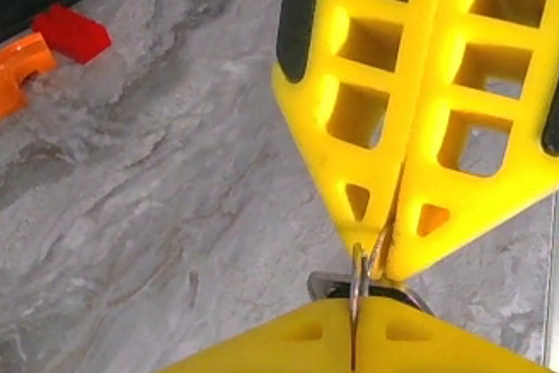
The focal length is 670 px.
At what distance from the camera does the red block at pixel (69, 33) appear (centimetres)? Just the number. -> 54.8
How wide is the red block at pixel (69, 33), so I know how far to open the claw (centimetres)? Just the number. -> 3.4
